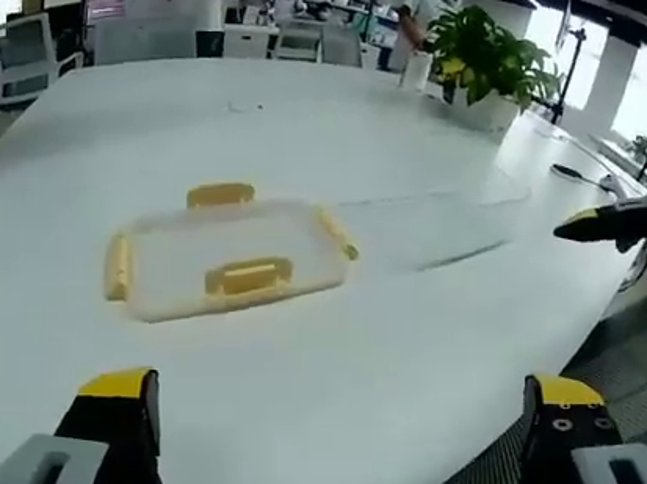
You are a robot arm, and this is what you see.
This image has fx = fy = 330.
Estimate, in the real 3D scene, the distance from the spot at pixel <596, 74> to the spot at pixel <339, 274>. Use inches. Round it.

232 inches

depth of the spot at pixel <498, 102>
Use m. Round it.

0.70 metres

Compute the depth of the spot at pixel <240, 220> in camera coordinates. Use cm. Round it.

30 centimetres

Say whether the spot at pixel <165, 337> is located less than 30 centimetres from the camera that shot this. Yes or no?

Yes

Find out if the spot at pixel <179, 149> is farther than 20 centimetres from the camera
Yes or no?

Yes

